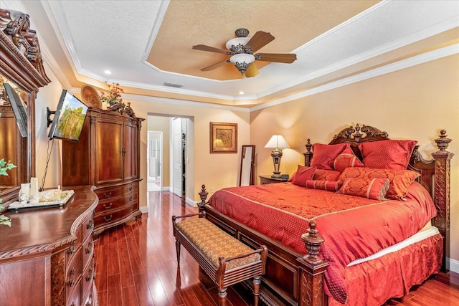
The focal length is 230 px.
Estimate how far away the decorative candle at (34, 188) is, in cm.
165.3
